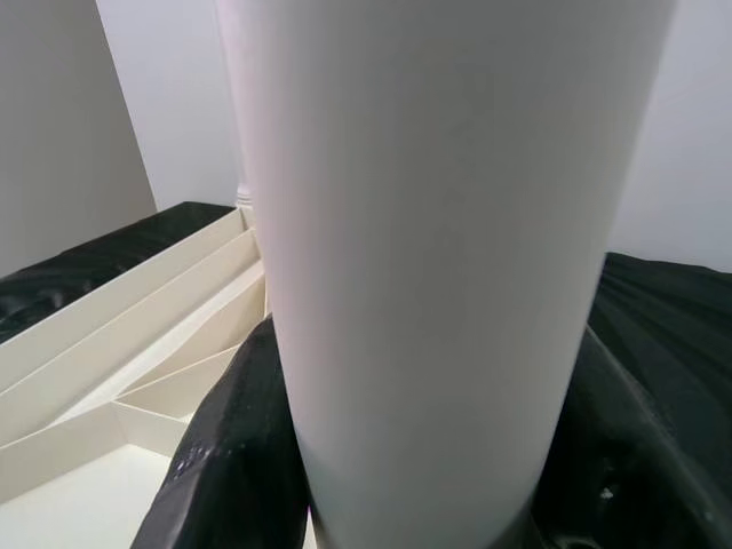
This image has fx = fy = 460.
the spot at <329, 527> z distance from camera = 6.4 cm.
distance between the spot at <710, 295> and the spot at <642, 296> = 6.2 cm.
depth of the spot at <710, 295> = 47.2 cm.
estimated depth of the spot at <256, 423> = 5.7 cm.
the spot at <516, 20> range from camera = 4.0 cm.
true distance the spot at <439, 209> to the spot at <516, 20> = 1.8 cm.
farther from viewpoint the spot at <684, 372> vs the spot at <642, 296> = The spot at <642, 296>.
the spot at <439, 209> camera depth = 4.7 cm.
